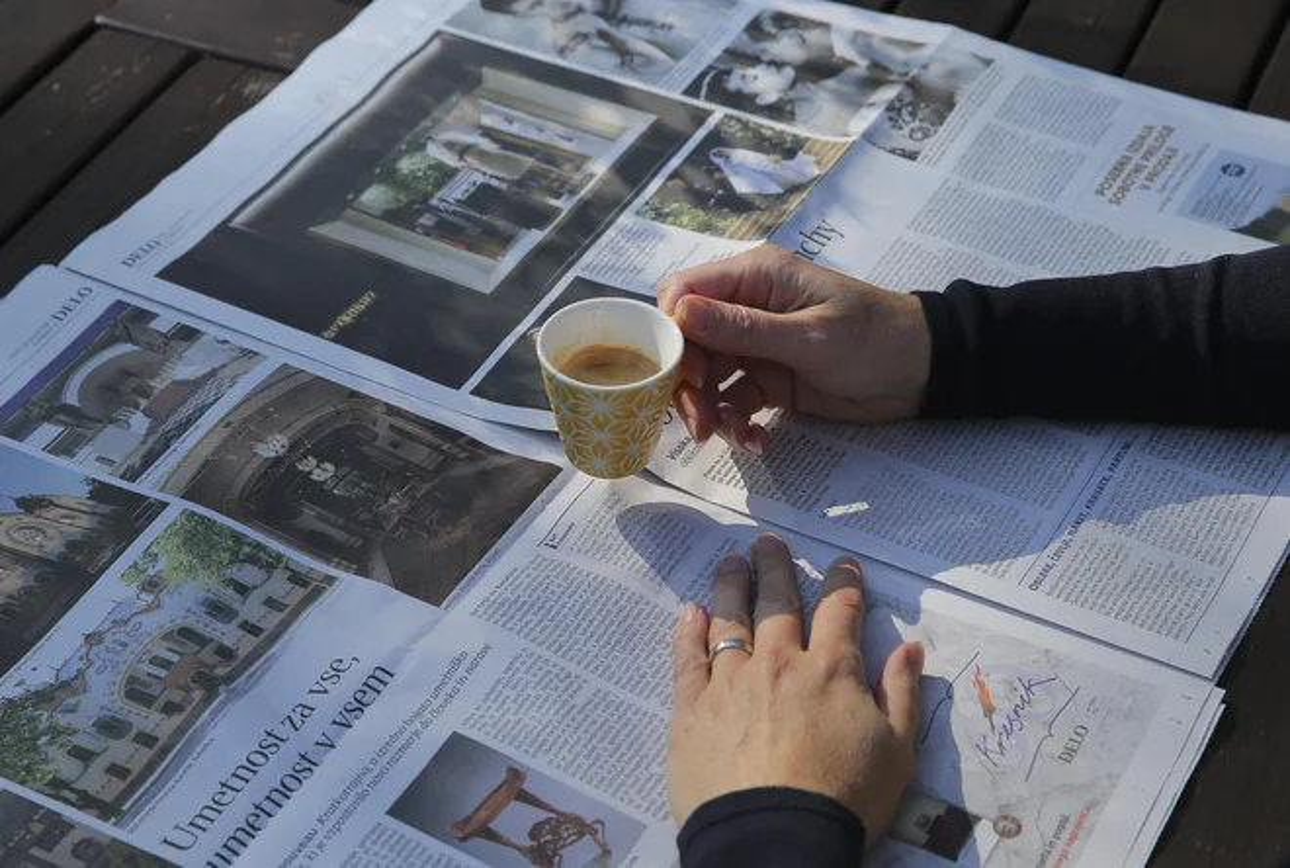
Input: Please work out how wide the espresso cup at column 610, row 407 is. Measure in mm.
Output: 53 mm.
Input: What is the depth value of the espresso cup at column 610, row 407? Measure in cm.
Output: 86.7 cm.
